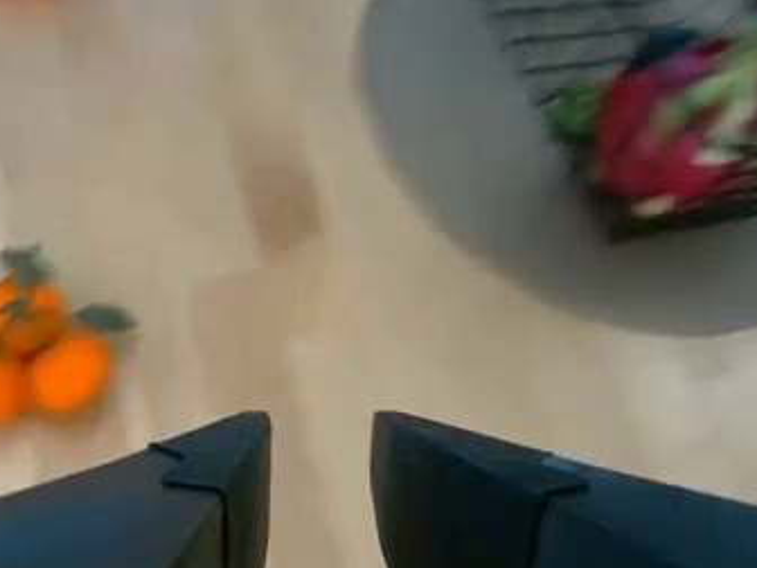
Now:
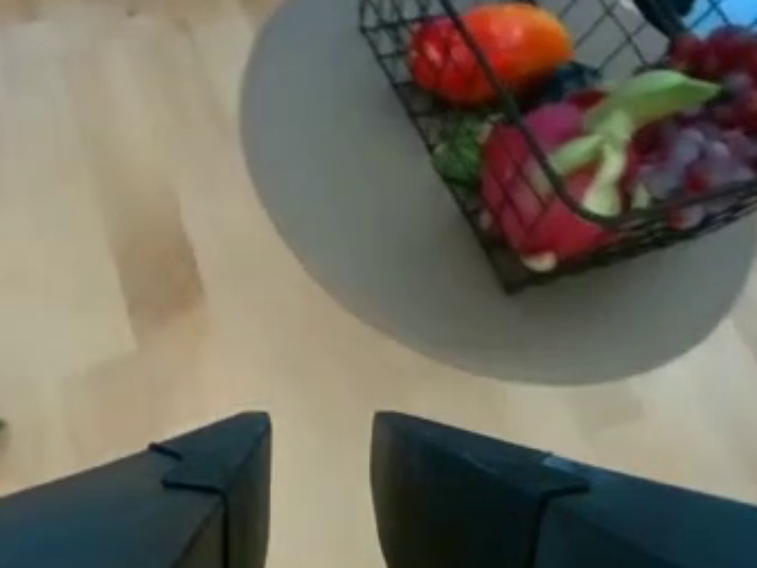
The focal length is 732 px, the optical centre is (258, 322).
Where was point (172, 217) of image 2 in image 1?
[294, 149]
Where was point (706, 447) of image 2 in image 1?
out of view
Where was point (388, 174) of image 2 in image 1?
[500, 126]
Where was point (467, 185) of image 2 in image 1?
[578, 139]
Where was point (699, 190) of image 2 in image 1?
out of view
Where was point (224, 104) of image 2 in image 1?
[343, 49]
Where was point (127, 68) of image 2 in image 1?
[252, 9]
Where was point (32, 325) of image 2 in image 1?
[161, 237]
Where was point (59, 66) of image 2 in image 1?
[188, 3]
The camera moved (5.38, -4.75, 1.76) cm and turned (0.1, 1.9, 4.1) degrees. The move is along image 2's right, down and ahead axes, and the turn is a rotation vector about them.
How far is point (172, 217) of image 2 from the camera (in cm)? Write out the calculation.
Match in image 1: (294, 149)
Lens distortion: small
With the camera's turn undone = (294, 149) rotated by (-0.1, -1.9, -4.1) degrees = (257, 149)
Parallax in x = 257 - 172 = 85 px
Pixels from centre = 257 - 258 = -1 px
Depth = (focal length * move right - pixels from centre * move ahead) / parallax = (732 * 5.38 - (-1) * 1.76) / 85 = (3938.16 - (-1.76)) / 85 = 3939.92 / 85 = 46.4 cm
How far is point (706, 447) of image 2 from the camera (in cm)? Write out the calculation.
Match in image 1: out of view, so can't triangulate
Estimated depth ≈ 43.4 cm
